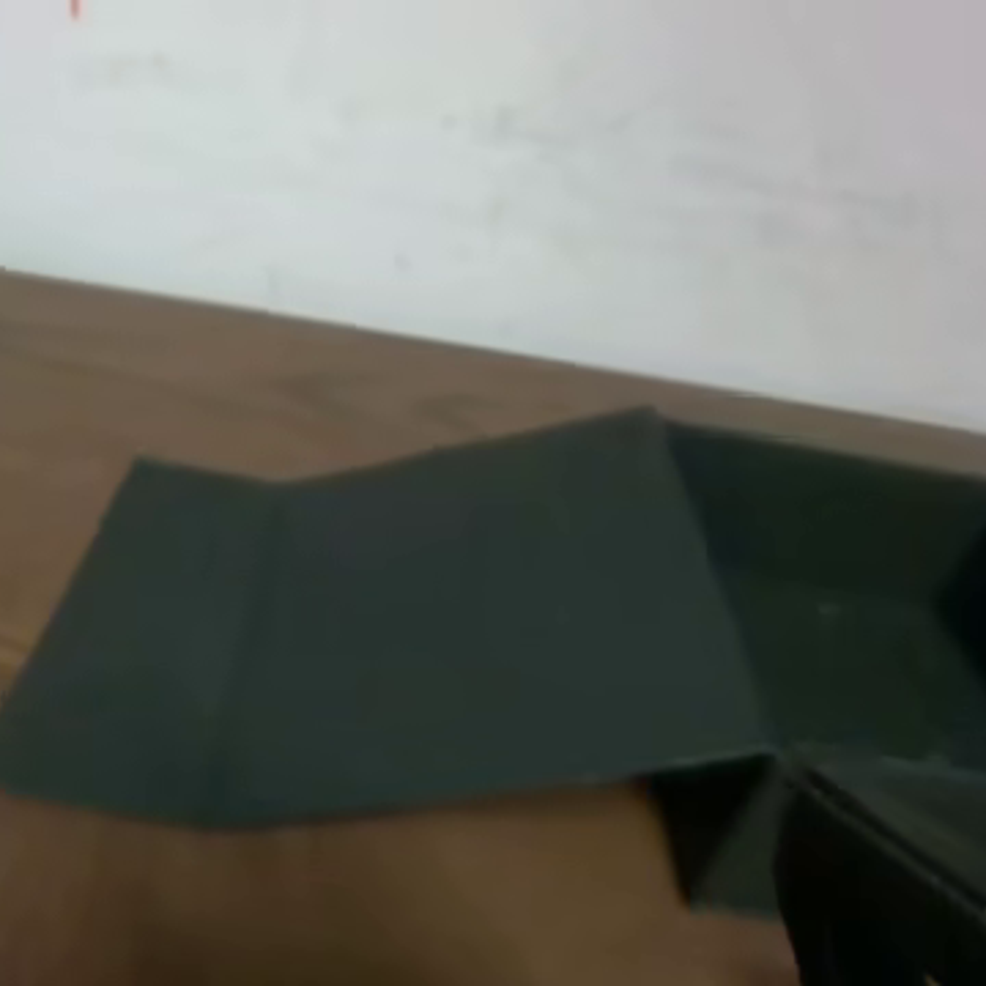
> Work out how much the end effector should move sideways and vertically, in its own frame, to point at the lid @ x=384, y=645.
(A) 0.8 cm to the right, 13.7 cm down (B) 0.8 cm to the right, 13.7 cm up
A
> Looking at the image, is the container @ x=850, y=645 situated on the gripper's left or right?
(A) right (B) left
A
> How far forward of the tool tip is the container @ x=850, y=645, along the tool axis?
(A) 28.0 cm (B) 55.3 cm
A
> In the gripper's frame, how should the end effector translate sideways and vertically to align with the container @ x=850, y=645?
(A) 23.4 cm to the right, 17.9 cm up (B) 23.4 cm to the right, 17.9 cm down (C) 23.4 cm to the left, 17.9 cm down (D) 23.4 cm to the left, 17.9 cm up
B
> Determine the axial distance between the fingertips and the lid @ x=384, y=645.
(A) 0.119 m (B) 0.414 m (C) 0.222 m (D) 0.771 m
C
